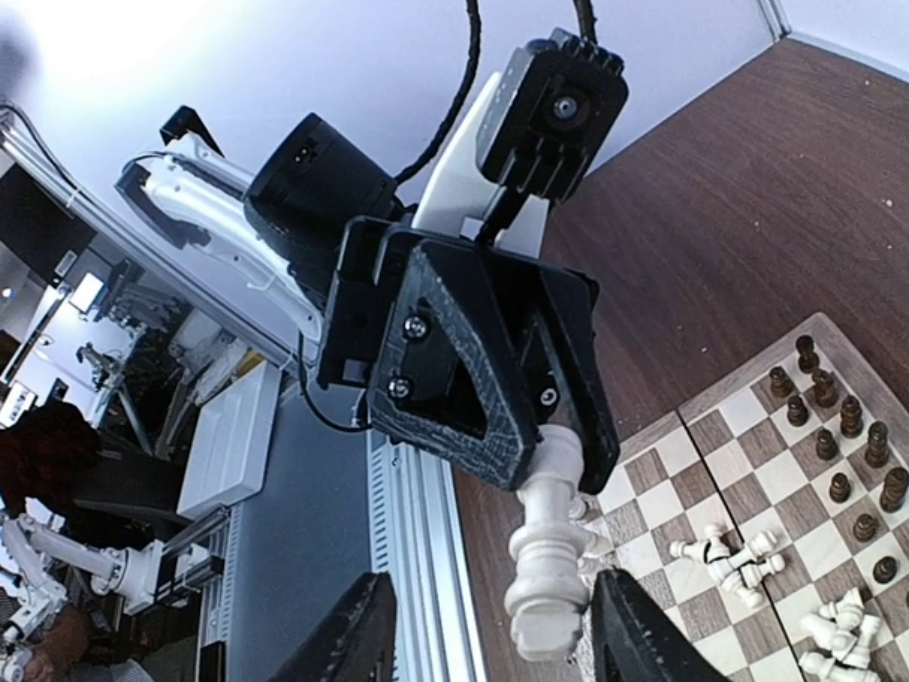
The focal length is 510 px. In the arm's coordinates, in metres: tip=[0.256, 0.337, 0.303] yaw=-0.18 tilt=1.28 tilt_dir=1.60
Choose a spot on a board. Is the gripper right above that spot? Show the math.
Board: pixel (725, 461)
Where the gripper would land: (738, 661)
Offset right in the image ≈ 0.024 m (measured in the arm's xy plane; from this camera angle, the point appears left of the landing spot)
Offset up in the image ≈ 0.141 m
Image right, in the arm's axes = (cos(yaw), sin(yaw)) = (cos(-0.18), sin(-0.18)) = (0.984, -0.179)
Image up, in the arm's axes = (-sin(yaw), cos(yaw)) = (0.179, 0.984)
Move = offset right · image right + offset up · image up = 0.024 · (0.984, -0.179) + 0.141 · (0.179, 0.984) = (0.049, 0.134) m
Goal = tip + move = (0.256, 0.337) + (0.049, 0.134) = (0.305, 0.471) m
Distance to move = √(0.049² + 0.134²) = 0.143 m
Lined up (within 0.02 m)? 0.143 ≥ 0.02, so no
